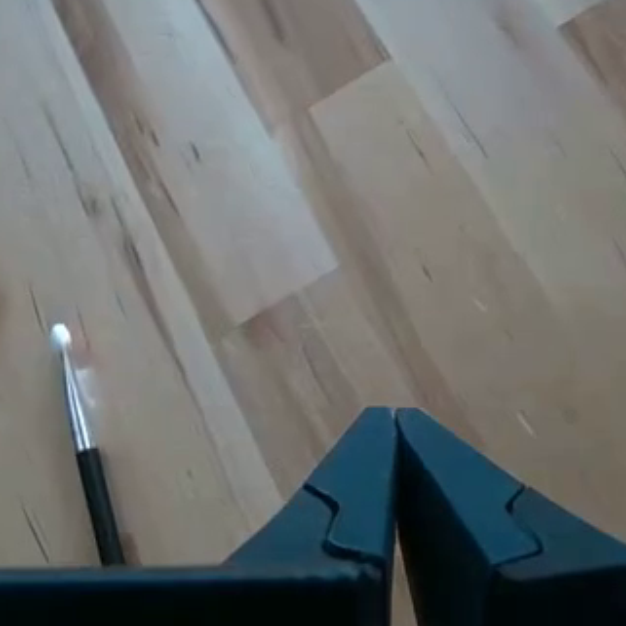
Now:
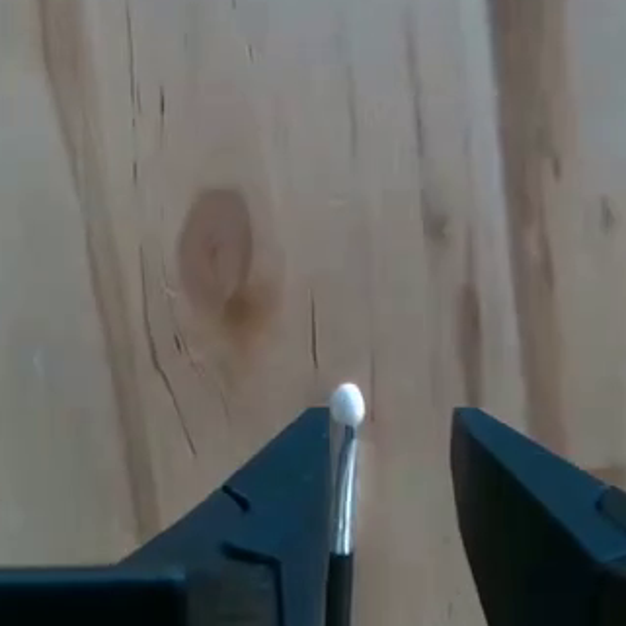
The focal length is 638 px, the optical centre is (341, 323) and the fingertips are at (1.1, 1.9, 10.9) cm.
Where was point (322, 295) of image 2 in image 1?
[34, 278]
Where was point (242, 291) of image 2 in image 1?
out of view
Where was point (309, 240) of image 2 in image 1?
[18, 249]
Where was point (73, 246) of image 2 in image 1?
out of view
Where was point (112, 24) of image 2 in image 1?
out of view
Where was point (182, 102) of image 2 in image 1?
out of view
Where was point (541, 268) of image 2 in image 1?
[165, 201]
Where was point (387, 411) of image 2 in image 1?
[95, 334]
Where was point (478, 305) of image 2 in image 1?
[133, 240]
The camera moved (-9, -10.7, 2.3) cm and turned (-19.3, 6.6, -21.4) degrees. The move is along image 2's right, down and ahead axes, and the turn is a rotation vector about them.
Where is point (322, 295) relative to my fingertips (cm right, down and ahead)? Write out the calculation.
Match in image 1: (34, 278)
Lens distortion: small
With the camera's turn undone = (34, 278) rotated by (19.3, -6.6, 21.4) degrees = (-16, -111)
Shift in y = -111 - 295 = -406 px
Pixels from centre = -111 - 323 = -434 px
Depth = (focal length * move down - pixels from centre * move ahead) / shift = (638 * (-10.7) - (-434) * 2.3) / (-406) = (-6826.6 - (-998.2)) / (-406) = -5828.4 / (-406) = 14.4 cm
Right of the camera = (x - centre x) * depth / focal length = (322 - 341) * 14.4 / 638 = -0.4 cm
Down from the camera = (y - centre y) * depth / focal length = (295 - 323) * 14.4 / 638 = -0.6 cm
From the fingertips = (right, down, depth) - fingertips = (-0.4, -0.6, 14.4) - (1.1, 1.9, 10.9) = (-1.5, -2.5, 3.5) cm
Would the fingertips close on that exact spot? no
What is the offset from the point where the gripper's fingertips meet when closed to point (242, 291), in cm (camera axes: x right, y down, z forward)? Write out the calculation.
Match in image 1: out of view, so can't triangulate
Depth by eye: about 14.6 cm
Right of the camera = (x - centre x) * depth / focal length = (242 - 341) * 14.6 / 638 = -2.3 cm
Down from the camera = (y - centre y) * depth / focal length = (291 - 323) * 14.6 / 638 = -0.7 cm
From the fingertips = (right, down, depth) - fingertips = (-2.3, -0.7, 14.6) - (1.1, 1.9, 10.9) = (-3.4, -2.6, 3.7) cm
Would the fingertips close on that exact spot? no
